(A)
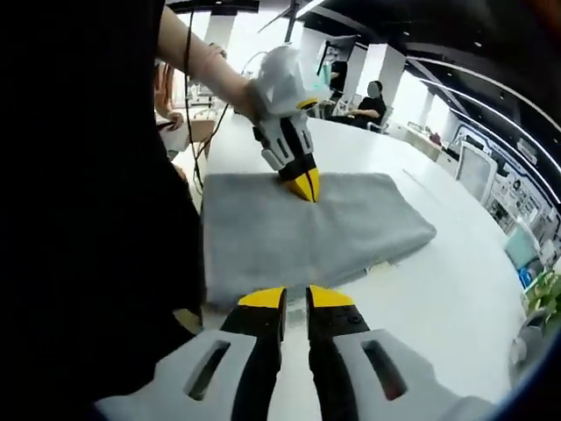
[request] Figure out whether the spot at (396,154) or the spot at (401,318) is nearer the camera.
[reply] The spot at (401,318).
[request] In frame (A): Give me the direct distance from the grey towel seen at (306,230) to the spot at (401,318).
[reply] 6.0 inches.
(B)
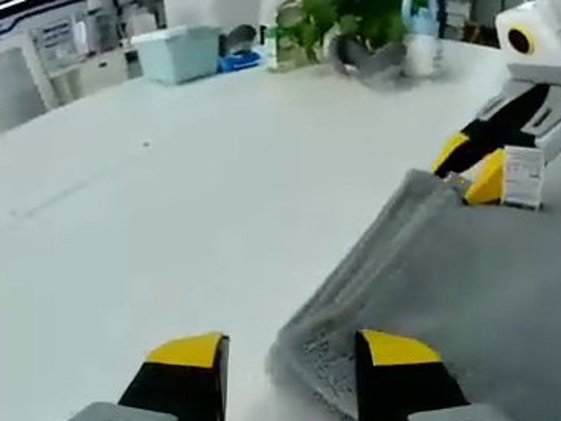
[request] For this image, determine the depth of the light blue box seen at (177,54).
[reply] 25.9 inches.
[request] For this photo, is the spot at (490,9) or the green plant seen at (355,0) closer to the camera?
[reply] The green plant seen at (355,0).
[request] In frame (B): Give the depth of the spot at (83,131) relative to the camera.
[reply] 19.7 inches.
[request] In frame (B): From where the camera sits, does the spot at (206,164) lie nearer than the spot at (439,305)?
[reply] No.
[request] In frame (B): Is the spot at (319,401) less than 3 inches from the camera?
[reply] No.
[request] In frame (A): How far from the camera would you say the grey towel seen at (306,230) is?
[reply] 8.4 inches.
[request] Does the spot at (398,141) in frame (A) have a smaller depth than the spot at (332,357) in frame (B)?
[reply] No.
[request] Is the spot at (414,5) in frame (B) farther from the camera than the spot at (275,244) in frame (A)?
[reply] Yes.
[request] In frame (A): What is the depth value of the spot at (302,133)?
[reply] 9.7 inches.
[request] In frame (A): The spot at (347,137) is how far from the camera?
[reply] 25.4 inches.
